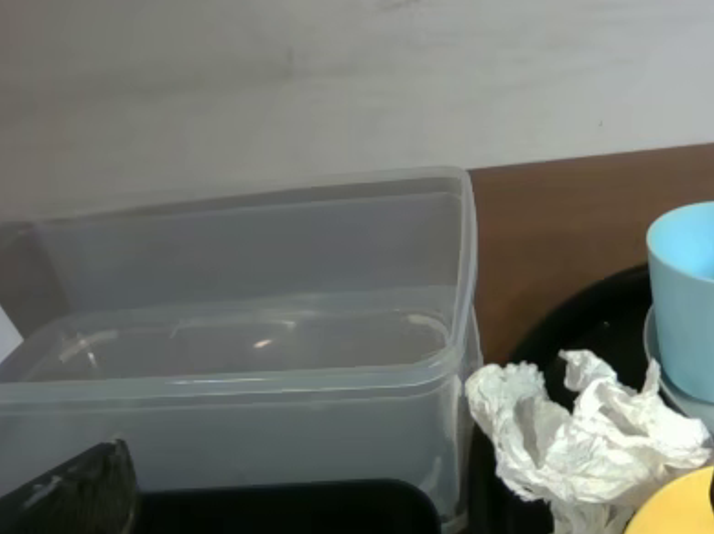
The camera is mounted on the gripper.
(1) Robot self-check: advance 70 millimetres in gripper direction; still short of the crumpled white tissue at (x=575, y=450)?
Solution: Yes
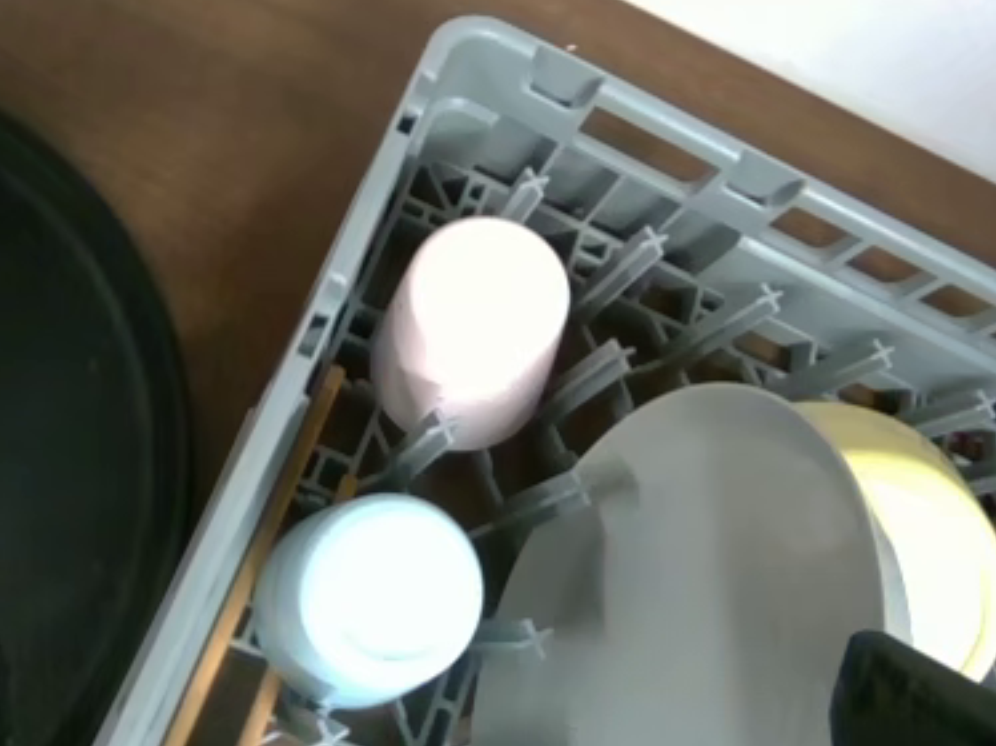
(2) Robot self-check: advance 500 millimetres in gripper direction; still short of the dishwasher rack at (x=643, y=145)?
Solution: No
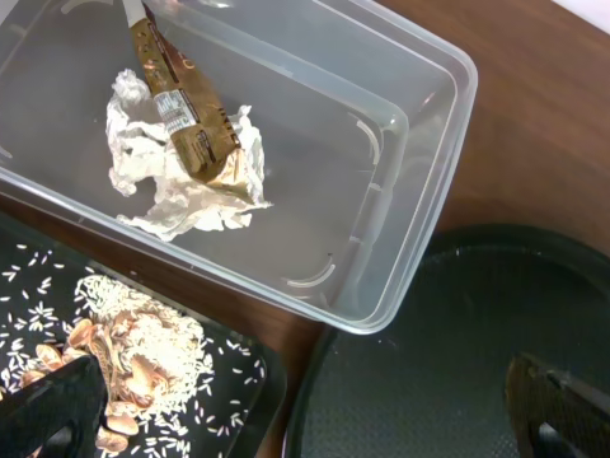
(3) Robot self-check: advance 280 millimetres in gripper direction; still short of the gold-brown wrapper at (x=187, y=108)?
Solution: No
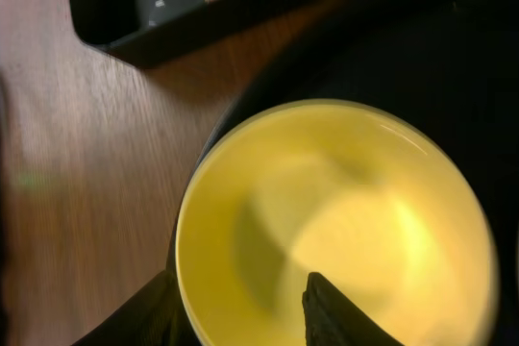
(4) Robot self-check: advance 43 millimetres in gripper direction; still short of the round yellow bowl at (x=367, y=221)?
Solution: Yes
